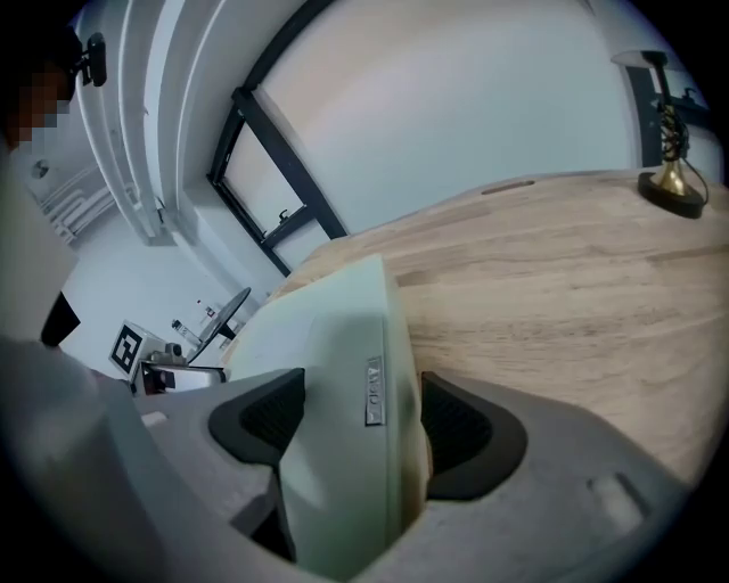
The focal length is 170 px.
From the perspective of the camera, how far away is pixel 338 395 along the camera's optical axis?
3.35 inches

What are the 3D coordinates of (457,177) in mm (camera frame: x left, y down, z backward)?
(-381, -460, -576)

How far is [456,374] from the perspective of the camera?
0.113 meters

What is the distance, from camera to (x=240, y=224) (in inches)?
52.97

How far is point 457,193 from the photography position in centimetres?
62.1

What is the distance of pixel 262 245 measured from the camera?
1.479 metres

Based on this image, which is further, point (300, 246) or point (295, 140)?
point (300, 246)

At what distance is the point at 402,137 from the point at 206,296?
2381 millimetres

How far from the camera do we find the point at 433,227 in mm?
301

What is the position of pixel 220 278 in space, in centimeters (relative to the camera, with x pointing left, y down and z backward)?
(167.2, -13.8, -168.0)

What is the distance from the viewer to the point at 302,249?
4.438ft

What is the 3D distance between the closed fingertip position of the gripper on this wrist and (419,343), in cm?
7.3

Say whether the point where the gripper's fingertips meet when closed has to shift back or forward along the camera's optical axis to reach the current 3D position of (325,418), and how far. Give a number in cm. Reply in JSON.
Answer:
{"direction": "back", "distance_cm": 2.8}

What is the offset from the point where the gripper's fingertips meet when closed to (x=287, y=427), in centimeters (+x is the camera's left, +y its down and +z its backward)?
(2.9, 1.3, 4.1)

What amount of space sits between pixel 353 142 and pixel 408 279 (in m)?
0.784

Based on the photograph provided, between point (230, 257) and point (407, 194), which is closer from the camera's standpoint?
point (407, 194)

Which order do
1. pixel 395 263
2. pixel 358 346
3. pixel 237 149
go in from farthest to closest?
pixel 237 149, pixel 395 263, pixel 358 346

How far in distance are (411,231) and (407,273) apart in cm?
13.9

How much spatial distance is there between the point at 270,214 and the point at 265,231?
0.260m

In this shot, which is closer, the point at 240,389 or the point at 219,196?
the point at 240,389

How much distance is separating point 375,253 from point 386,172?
22.87 inches

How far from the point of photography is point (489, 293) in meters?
0.144

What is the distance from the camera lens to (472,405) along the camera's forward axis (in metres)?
0.049

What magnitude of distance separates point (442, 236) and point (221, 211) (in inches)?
70.68

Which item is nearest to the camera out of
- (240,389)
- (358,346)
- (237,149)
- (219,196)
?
(240,389)

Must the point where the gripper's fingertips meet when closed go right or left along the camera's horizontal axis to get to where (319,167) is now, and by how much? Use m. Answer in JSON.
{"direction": "left", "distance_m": 0.229}

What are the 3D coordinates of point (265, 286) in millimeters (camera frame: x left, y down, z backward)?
(938, -37, -1534)
